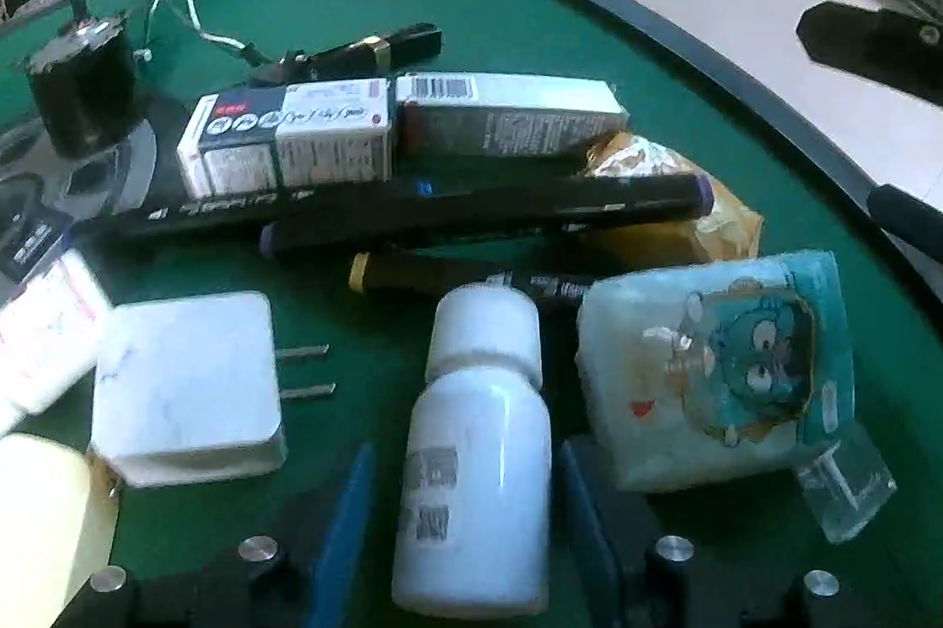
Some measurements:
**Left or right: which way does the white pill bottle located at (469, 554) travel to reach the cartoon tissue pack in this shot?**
right

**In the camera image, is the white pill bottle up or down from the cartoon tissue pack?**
down

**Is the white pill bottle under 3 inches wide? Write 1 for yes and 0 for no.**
1

